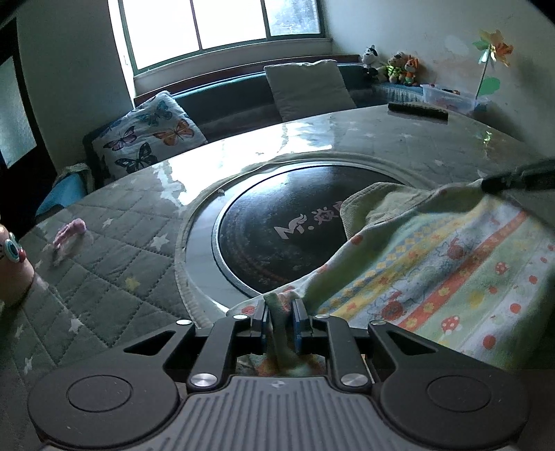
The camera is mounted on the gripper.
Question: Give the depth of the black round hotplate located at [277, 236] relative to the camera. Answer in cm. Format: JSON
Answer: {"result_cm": 25.3}

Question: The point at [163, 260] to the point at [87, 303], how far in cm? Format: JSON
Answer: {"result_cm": 10.2}

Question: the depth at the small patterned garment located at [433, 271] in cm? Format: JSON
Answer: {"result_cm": 15.3}

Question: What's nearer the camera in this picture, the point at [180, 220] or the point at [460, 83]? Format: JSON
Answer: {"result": "point at [180, 220]"}

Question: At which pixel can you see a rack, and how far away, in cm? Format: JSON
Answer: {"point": null, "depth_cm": null}

